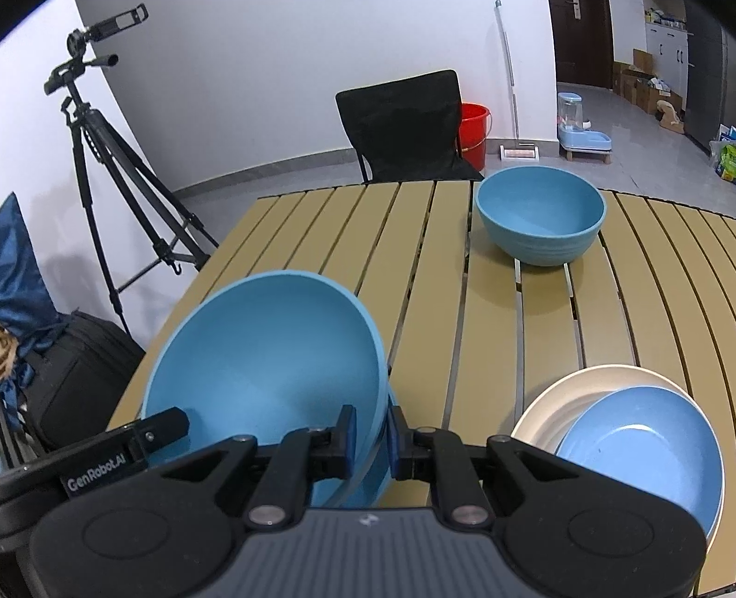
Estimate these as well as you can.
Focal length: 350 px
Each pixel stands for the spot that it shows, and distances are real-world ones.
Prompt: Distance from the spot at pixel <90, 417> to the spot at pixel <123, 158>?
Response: Estimated: 0.462 meters.

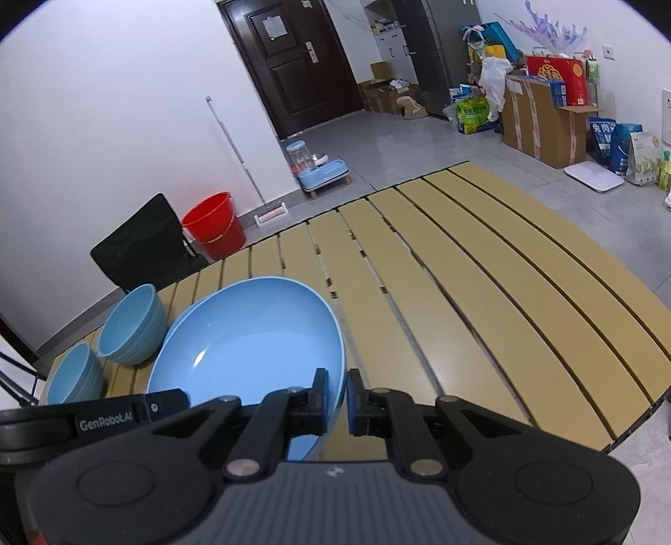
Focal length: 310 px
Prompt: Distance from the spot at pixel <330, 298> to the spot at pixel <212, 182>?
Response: Estimated: 1.551 meters.

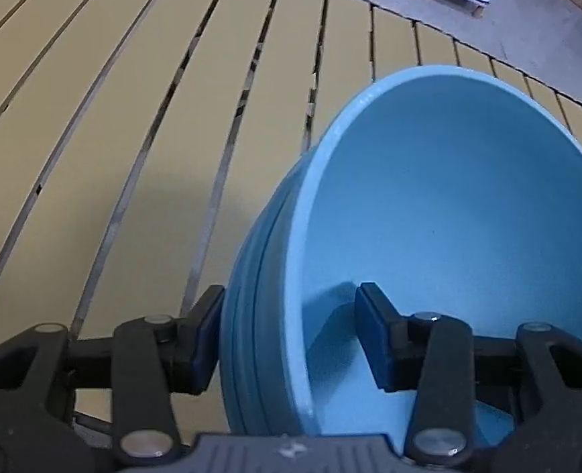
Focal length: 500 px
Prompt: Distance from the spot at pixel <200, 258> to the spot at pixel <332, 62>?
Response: Estimated: 0.253 meters.

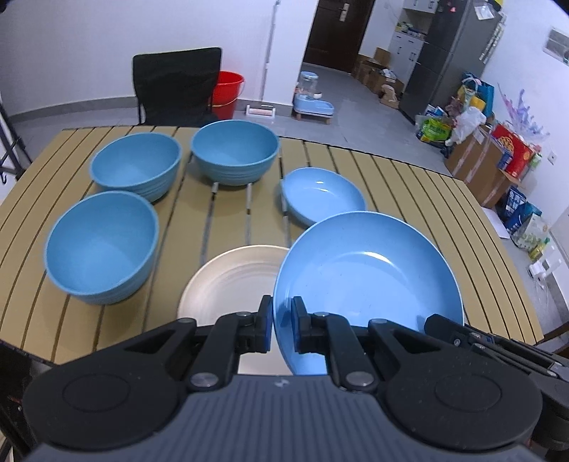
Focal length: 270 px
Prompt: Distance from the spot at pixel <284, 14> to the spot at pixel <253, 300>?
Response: Estimated: 1.684 meters.

